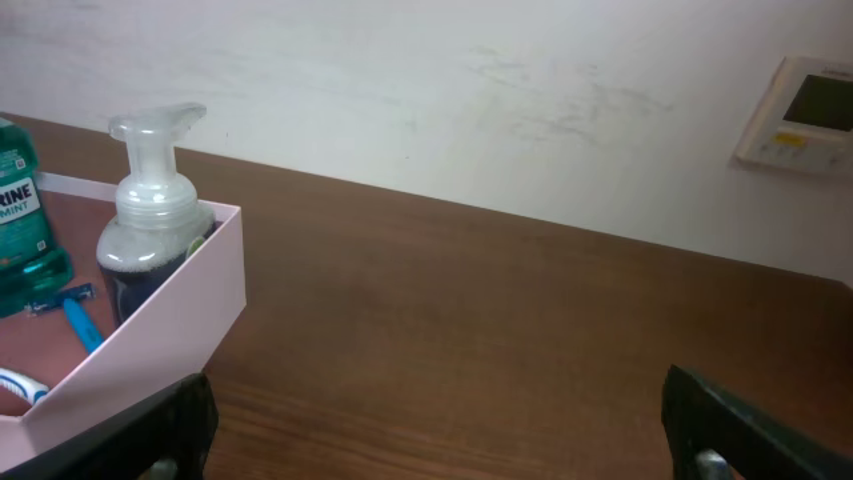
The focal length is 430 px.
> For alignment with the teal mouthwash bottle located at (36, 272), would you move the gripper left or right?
The answer is left.
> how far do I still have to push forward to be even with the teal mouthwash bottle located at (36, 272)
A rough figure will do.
Close to 8 in.
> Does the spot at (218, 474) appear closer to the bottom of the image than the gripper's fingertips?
Yes.
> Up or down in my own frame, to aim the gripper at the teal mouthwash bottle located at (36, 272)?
Move down.
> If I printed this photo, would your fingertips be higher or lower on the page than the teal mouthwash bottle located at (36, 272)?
The fingertips are lower in the photo.
